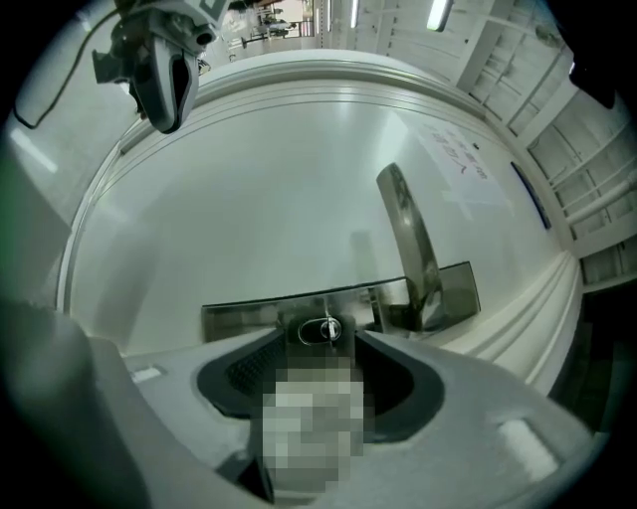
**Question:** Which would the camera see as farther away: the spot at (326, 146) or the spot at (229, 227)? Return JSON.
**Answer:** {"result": "spot at (326, 146)"}

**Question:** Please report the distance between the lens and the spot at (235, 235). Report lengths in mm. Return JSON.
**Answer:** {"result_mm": 164}

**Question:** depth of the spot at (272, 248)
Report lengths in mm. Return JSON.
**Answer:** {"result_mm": 158}

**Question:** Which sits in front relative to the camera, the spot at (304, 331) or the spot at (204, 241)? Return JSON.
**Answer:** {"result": "spot at (304, 331)"}

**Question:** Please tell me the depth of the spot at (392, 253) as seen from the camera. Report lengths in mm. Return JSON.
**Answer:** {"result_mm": 157}

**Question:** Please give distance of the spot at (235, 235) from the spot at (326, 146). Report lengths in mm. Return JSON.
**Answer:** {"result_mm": 194}

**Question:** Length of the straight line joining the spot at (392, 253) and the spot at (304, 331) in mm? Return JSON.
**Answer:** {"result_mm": 122}

